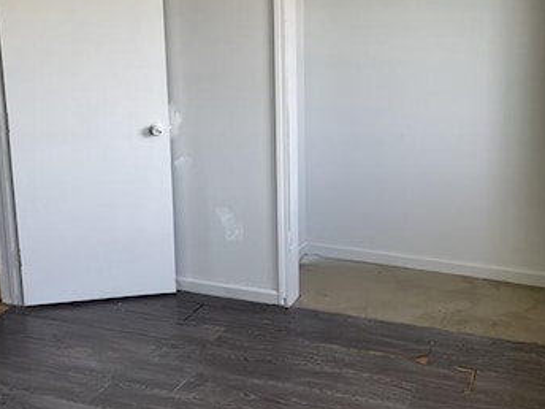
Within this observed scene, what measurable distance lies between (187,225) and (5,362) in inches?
41.6

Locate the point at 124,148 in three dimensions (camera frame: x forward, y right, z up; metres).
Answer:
(3.71, -0.71, 0.27)

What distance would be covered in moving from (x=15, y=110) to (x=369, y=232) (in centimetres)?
197

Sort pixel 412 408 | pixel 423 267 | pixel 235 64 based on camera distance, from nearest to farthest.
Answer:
pixel 412 408, pixel 235 64, pixel 423 267

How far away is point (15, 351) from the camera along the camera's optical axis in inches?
137

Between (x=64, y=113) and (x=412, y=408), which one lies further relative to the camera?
(x=64, y=113)

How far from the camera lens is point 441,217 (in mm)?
4103

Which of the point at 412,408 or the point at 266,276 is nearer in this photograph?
the point at 412,408

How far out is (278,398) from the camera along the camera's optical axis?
304 cm

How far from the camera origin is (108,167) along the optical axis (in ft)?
12.2

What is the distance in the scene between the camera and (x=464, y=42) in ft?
12.3

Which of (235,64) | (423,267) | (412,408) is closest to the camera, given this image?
(412,408)

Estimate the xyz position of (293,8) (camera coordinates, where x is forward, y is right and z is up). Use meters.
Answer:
(3.45, 0.10, 0.90)

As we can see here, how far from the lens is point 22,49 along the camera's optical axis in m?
3.50

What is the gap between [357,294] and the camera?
395 centimetres

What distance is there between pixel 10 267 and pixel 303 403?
1.73 meters

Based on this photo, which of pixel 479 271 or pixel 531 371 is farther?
pixel 479 271

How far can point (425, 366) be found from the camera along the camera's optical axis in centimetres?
322

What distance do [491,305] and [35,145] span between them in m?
2.34

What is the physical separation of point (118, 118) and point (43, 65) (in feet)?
1.34

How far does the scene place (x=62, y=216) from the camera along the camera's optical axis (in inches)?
149

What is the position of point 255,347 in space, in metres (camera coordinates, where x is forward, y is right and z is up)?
(3.44, -0.07, -0.63)

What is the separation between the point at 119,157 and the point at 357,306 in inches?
53.9
